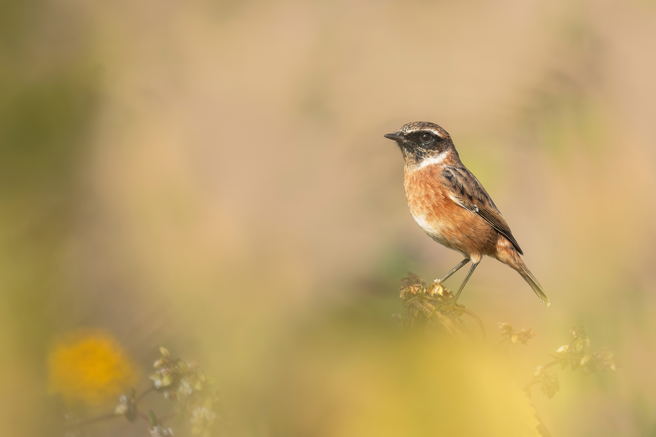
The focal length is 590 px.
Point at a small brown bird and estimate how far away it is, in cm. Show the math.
Position in the image: (455, 202)
Endpoints: (401, 127), (548, 306)
Span in pixels = sqrt((548 - 401)^2 + (306 - 127)^2) = 232 px
True span: about 12.0 cm
Depth = focal length * true span / span in pixels = 590 * 12.0 / 232 = 30.5 cm
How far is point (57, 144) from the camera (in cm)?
18.5
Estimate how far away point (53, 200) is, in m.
0.195
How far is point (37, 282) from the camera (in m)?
0.175
